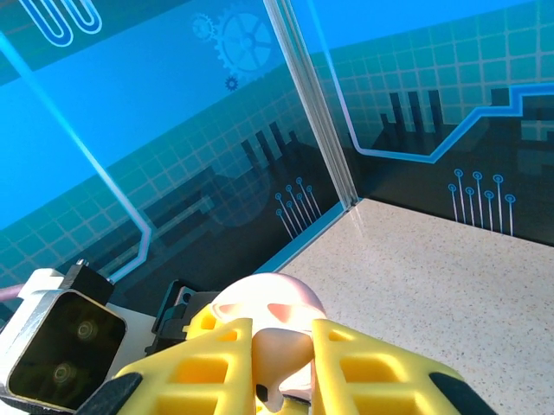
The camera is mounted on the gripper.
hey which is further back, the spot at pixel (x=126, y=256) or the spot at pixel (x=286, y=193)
The spot at pixel (x=286, y=193)
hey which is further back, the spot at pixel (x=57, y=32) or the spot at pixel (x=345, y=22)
The spot at pixel (x=345, y=22)
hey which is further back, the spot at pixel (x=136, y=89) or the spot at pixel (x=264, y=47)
The spot at pixel (x=264, y=47)
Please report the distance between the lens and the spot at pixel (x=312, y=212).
~95.4 centimeters
